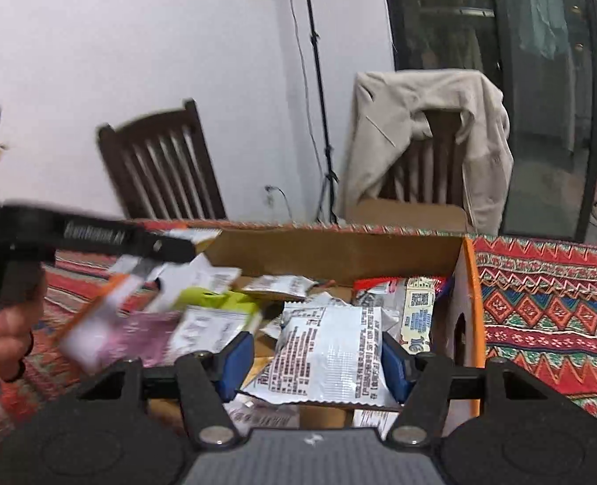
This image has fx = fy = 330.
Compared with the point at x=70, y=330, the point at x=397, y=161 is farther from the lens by 80.4 centimeters.
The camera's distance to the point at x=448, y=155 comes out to 95.8 centimeters.
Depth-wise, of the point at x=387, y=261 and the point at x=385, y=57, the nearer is the point at x=387, y=261.
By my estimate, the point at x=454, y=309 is 25.4 centimeters from the camera.
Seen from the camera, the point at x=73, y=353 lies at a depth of 21.4 centimeters.
